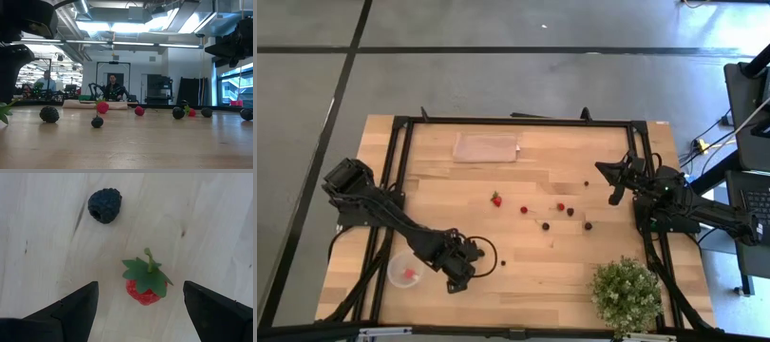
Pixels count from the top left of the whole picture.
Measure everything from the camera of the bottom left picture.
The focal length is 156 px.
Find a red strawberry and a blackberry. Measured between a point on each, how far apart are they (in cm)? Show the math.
Red strawberry: pixel (146, 283), depth ≈ 11.4 cm
Blackberry: pixel (105, 205), depth ≈ 11.4 cm
Difference in the image plane ≈ 6.5 cm
Depth difference = 11.4 − 11.4 = 0.0 cm
Total distance = √(difference in the image plane² + depth difference²) = √(6.5² + 0.0²) = 6.5 cm
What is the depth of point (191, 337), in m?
0.155
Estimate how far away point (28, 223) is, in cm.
12.7
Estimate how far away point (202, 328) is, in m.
0.074
